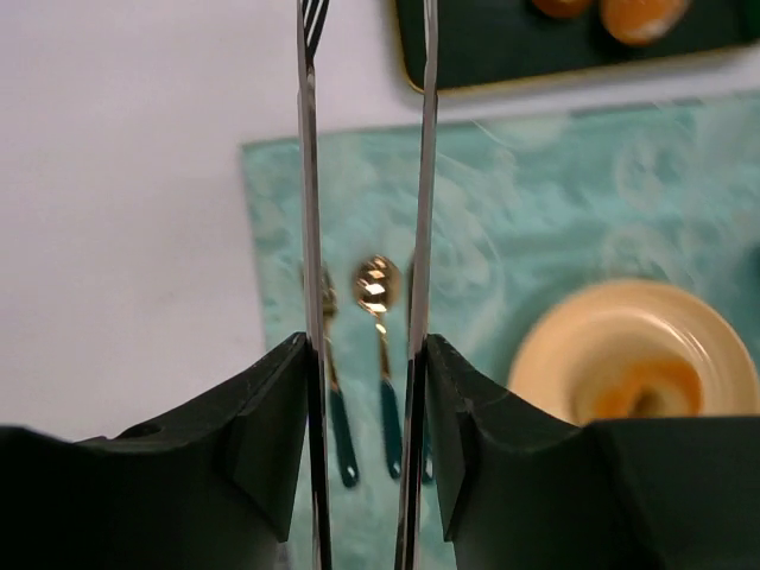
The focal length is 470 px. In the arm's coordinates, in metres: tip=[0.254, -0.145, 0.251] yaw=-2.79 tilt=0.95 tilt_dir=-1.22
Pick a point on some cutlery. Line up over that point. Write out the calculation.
Cutlery: pixel (375, 276)
Spot straight below the gripper: (377, 328)
Gap right in the image ≈ -0.001 m
Gap up in the image ≈ 0.043 m
Image right, in the arm's axes = (cos(yaw), sin(yaw)) = (cos(-2.79), sin(-2.79)) = (-0.939, -0.344)
Image up, in the arm's axes = (-sin(yaw), cos(yaw)) = (0.344, -0.939)
Move = gap right × image right + gap up × image up = -0.001 × (-0.939, -0.344) + 0.043 × (0.344, -0.939) = (0.016, -0.040) m
New position = tip + move = (0.254, -0.145) + (0.016, -0.040) = (0.270, -0.185) m
Distance to move = √(0.016² + (-0.040)²) = 0.043 m
Already lined up (within 0.02 m)? 0.043 ≥ 0.02, so no
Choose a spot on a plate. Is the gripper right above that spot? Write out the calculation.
Plate: pixel (613, 321)
Spot straight below the gripper: (377, 328)
Gap right in the image ≈ 0.193 m
Gap up in the image ≈ 0.005 m
Image right, in the arm's axes = (cos(yaw), sin(yaw)) = (cos(-2.79), sin(-2.79)) = (-0.939, -0.344)
Image up, in the arm's axes = (-sin(yaw), cos(yaw)) = (0.344, -0.939)
Move = gap right × image right + gap up × image up = 0.193 × (-0.939, -0.344) + 0.005 × (0.344, -0.939) = (-0.180, -0.071) m
New position = tip + move = (0.254, -0.145) + (-0.180, -0.071) = (0.074, -0.216) m
Distance to move = √((-0.180)² + (-0.071)²) = 0.193 m
Lined up (within 0.02 m)? 0.193 ≥ 0.02, so no
